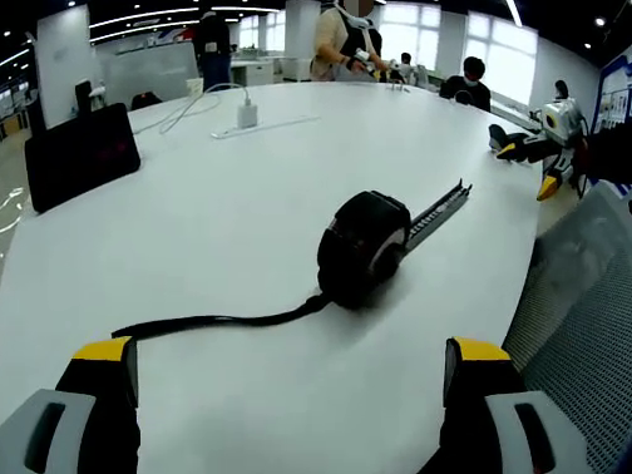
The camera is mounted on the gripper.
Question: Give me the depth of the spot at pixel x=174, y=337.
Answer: 184 mm

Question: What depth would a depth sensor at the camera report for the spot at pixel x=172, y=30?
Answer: 4022 mm

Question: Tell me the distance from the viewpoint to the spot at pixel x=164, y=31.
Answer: 3916 mm

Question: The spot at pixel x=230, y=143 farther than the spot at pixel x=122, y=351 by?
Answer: 426 mm

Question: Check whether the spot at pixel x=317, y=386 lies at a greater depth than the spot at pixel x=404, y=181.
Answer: nope

